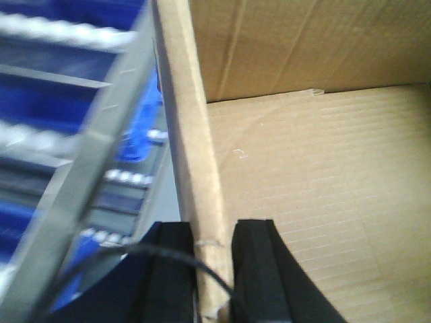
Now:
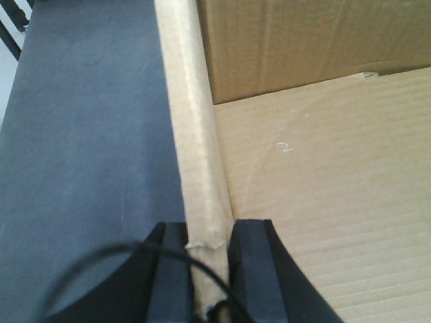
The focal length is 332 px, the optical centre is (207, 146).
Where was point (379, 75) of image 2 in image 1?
[325, 92]
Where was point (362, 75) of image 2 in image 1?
[311, 91]
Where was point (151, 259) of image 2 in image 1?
on the gripper
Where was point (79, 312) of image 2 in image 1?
on the gripper
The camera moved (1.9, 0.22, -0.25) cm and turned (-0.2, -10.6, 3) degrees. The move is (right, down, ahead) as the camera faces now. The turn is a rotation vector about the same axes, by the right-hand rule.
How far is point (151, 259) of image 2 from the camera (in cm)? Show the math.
In image 1: it moves with the camera, so can't triangulate
Estimated depth ≈ 8.4 cm
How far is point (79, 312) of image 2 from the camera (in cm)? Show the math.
In image 1: it moves with the camera, so can't triangulate
Estimated depth ≈ 6.4 cm
